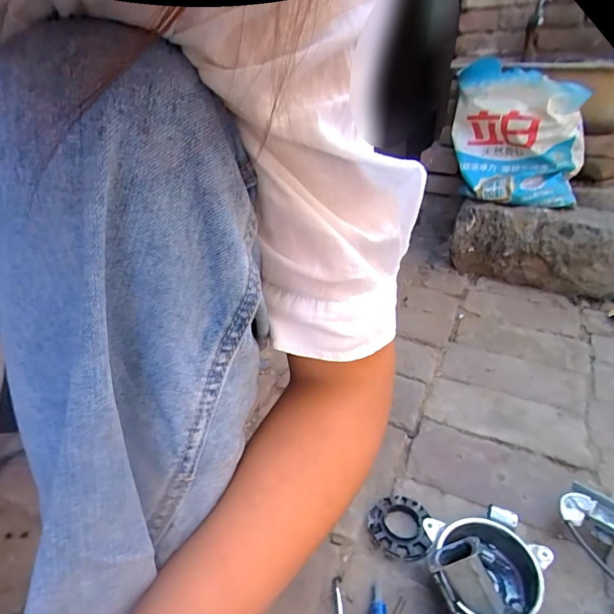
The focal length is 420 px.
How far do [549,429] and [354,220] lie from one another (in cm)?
60.9

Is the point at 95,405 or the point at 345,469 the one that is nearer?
the point at 95,405

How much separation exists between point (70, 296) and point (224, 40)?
0.11 metres

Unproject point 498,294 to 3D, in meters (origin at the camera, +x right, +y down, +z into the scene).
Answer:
(0.472, -0.030, 1.032)

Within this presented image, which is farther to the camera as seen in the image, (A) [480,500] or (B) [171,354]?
(A) [480,500]

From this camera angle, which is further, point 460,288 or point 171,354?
point 460,288

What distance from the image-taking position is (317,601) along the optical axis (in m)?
0.45

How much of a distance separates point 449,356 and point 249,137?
723mm

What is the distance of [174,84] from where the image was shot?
0.497 ft

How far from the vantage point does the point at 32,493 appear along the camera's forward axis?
0.55 m

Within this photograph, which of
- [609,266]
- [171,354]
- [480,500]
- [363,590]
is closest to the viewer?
[171,354]

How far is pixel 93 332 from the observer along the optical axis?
139 mm

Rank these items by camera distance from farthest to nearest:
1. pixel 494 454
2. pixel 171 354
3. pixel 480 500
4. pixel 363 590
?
pixel 494 454 > pixel 480 500 > pixel 363 590 > pixel 171 354

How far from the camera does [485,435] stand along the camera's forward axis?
63.7 cm

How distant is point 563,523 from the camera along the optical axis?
492mm

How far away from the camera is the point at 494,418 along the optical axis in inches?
26.51

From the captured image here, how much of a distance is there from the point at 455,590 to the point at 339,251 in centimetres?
39.0

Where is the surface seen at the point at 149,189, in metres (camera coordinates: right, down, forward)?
(-0.056, -0.041, 0.148)

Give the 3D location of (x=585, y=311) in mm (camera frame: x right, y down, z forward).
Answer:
(655, 11, 990)

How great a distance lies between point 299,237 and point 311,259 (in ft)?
0.04

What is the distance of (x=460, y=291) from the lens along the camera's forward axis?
1049 mm

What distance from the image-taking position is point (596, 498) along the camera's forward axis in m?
0.50

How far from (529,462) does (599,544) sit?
130 mm
